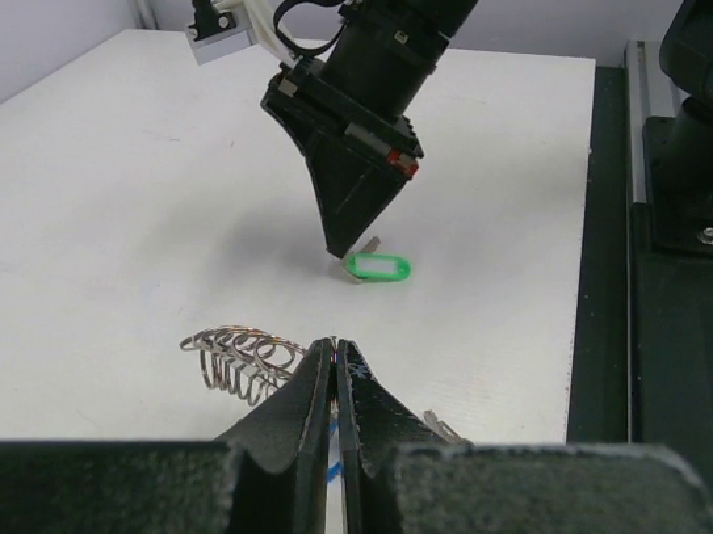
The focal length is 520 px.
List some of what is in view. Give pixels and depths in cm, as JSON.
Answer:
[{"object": "green-headed key", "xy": [380, 268], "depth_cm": 38.2}]

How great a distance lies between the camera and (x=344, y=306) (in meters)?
0.366

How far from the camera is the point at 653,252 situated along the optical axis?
389 millimetres

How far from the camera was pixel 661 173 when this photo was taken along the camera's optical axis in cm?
44.1

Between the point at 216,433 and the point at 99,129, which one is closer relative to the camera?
the point at 216,433

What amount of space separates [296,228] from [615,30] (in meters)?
0.507

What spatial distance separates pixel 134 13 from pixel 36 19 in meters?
0.190

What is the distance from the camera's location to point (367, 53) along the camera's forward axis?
28.7cm

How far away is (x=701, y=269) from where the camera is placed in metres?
0.373

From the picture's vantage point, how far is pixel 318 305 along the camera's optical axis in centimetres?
36.7

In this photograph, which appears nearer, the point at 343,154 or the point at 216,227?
the point at 343,154

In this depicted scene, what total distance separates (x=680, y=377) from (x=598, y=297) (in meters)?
0.079

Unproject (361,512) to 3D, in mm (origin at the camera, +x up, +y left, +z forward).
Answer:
(-23, 0, 48)

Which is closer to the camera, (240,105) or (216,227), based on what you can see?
(216,227)

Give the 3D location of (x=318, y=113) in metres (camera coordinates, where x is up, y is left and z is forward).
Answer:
(0.089, 0.022, 0.302)

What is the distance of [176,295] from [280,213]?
11.9cm

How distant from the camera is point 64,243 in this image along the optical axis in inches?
17.01

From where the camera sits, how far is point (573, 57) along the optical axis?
646mm
